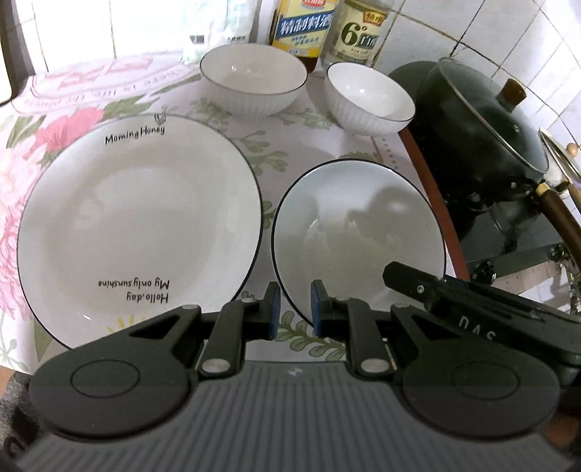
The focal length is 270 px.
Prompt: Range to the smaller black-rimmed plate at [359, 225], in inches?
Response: 8.0

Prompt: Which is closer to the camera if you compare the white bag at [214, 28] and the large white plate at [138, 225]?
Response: large white plate

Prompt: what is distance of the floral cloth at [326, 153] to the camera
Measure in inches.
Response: 11.6

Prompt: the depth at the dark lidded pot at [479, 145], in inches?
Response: 10.8

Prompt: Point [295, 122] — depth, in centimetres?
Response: 30.7

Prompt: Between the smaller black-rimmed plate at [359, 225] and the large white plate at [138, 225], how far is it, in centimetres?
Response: 17.0

